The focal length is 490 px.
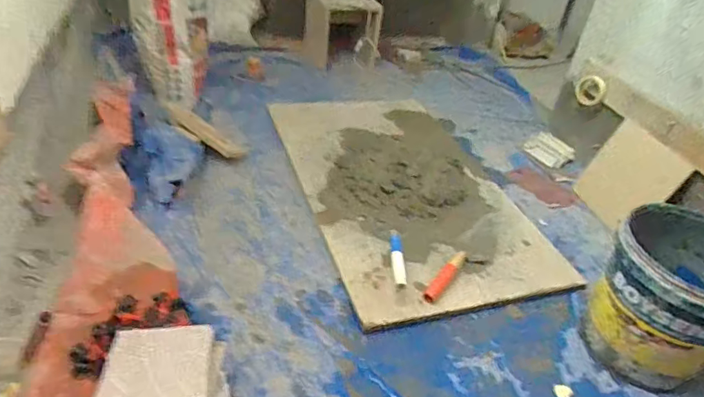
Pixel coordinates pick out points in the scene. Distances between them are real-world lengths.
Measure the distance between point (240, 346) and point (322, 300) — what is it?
227 millimetres

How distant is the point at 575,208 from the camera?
1.496m

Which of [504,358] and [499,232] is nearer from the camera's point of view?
[504,358]

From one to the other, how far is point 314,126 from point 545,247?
873 millimetres

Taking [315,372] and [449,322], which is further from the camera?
[449,322]

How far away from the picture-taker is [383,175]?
1417 millimetres

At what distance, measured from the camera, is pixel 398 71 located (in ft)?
7.100

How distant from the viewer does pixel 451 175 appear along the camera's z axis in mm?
1479

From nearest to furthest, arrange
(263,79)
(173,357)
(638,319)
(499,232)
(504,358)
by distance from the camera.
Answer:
(173,357), (638,319), (504,358), (499,232), (263,79)

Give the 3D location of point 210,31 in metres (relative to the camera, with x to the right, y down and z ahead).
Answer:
(-0.593, -0.700, 2.067)

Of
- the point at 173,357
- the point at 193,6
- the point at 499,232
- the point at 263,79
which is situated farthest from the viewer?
the point at 263,79

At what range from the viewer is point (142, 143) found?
1371 millimetres

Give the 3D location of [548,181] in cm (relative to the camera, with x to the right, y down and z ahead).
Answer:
(64.1, -5.7, 158.0)

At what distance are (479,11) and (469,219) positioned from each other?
4.156 ft

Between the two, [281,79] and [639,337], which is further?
[281,79]

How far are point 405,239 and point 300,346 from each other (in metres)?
0.407

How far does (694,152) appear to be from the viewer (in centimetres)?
127.4

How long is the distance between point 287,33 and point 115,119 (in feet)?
3.776

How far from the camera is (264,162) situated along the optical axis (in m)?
1.537

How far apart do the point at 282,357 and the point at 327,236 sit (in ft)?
1.296

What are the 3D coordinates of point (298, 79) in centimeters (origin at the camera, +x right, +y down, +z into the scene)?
(-21.2, -47.7, 196.4)

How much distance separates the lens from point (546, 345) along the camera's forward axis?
112.0cm

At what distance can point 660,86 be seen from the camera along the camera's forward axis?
1.368 metres
